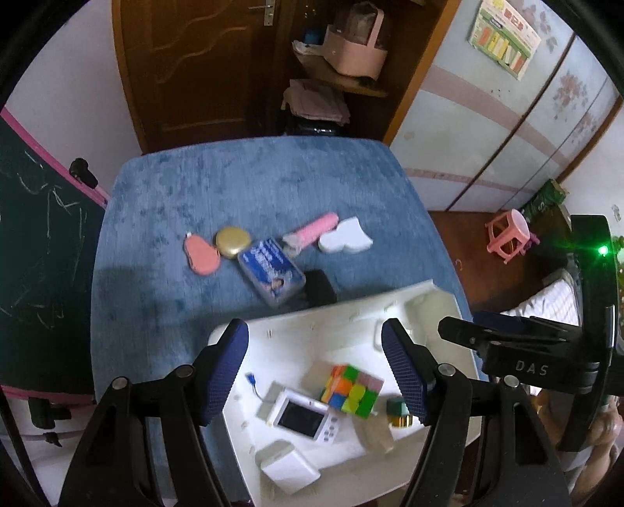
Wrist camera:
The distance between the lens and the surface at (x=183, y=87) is 86.8 cm.
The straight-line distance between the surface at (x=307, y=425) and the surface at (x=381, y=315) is 18.6 cm.
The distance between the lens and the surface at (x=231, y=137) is 126.8 cm.
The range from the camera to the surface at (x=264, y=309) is 31.2 cm.
